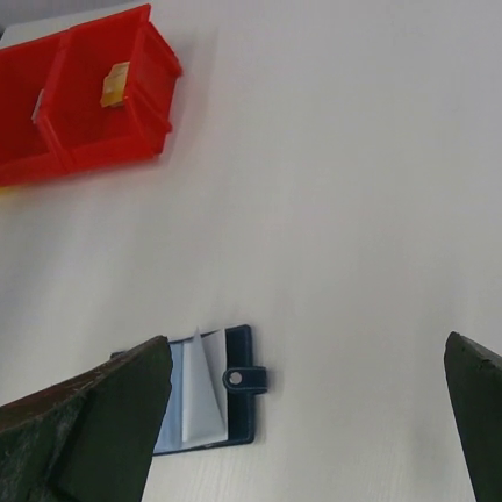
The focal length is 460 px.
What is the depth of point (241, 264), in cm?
45.0
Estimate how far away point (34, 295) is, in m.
0.526
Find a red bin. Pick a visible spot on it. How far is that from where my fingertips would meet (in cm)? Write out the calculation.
Where the fingertips would meet: at (309, 344), depth ≈ 14.9 cm
Red bin: at (77, 84), depth ≈ 55.9 cm
Ahead = object depth - fingertip depth = 55.9 - 14.9 = 41.0 cm
Right of the fingertips ≈ -29.8 cm
Down from the fingertips ≈ -26.7 cm
Straight-line distance = √(ahead² + right² + down²) = √(41.0² + (-29.8)² + (-26.7)²) = 57.3 cm
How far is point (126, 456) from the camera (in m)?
0.110
